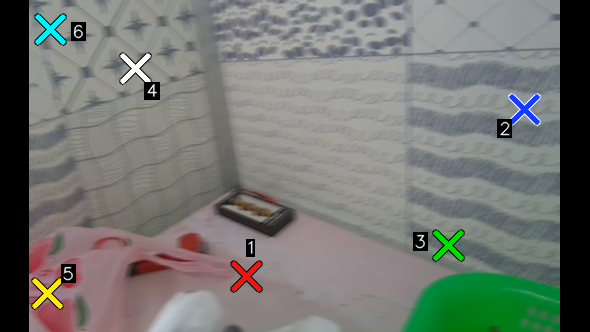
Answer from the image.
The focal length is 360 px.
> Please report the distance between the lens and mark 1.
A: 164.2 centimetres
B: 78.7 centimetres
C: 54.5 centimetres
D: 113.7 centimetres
C
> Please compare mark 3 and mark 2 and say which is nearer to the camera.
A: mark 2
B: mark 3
A
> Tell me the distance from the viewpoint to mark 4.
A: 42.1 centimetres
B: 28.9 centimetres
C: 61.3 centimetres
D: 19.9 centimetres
C
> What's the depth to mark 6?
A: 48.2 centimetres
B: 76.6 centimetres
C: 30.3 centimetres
A
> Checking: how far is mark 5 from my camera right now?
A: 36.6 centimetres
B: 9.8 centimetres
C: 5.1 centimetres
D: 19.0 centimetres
A
